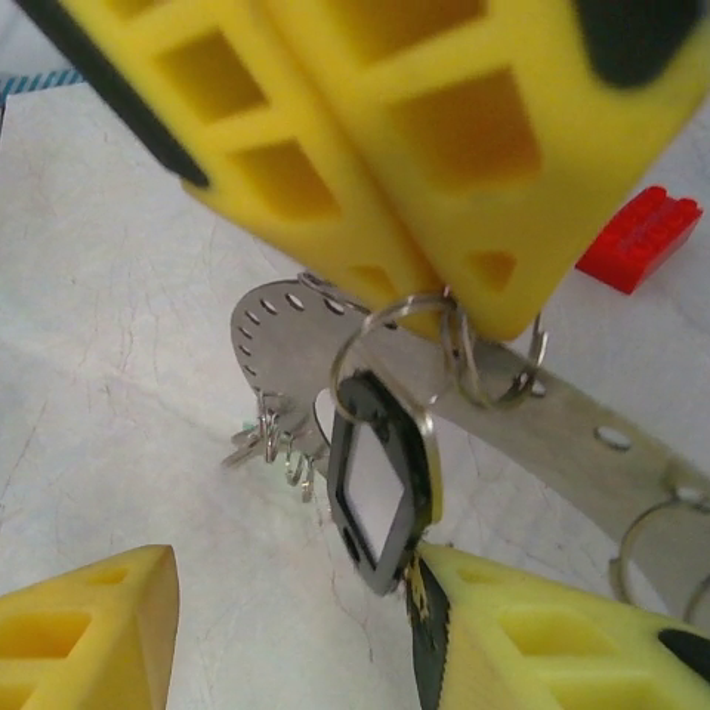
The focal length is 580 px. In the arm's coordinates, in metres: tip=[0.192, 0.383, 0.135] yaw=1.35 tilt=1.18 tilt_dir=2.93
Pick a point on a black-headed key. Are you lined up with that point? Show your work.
Black-headed key: at (377, 482)
Where the gripper would land if lowered vertically: below the image
Gap right in the image ≈ 0.014 m
Gap up in the image ≈ 0.008 m
Image right, in the arm's axes = (cos(yaw), sin(yaw)) = (cos(1.35), sin(1.35)) = (0.219, 0.976)
Image up, in the arm's axes = (-sin(yaw), cos(yaw)) = (-0.976, 0.219)
Move = gap right * image right + gap up * image up = 0.014 * (0.219, 0.976) + 0.008 * (-0.976, 0.219) = (-0.005, 0.015) m
Goal = tip + move = (0.192, 0.383) + (-0.005, 0.015) = (0.187, 0.398) m
Length of the move = sqrt((-0.005)^2 + 0.015^2) = 0.016 m
Lined up (within 0.02 m)? 0.016 < 0.02, so yes
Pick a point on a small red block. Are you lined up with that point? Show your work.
Small red block: at (638, 235)
Where the gripper would land if lowered vertically: below the image
Gap right in the image ≈ 0.176 m
Gap up in the image ≈ 0.203 m
Image right, in the arm's axes = (cos(yaw), sin(yaw)) = (cos(1.35), sin(1.35)) = (0.219, 0.976)
Image up, in the arm's axes = (-sin(yaw), cos(yaw)) = (-0.976, 0.219)
Move = gap right * image right + gap up * image up = 0.176 * (0.219, 0.976) + 0.203 * (-0.976, 0.219) = (-0.160, 0.216) m
Goal = tip + move = (0.192, 0.383) + (-0.160, 0.216) = (0.032, 0.599) m
Length of the move = sqrt((-0.160)^2 + 0.216^2) = 0.269 m
Lined up (within 0.02 m)? 0.269 >= 0.02, so no
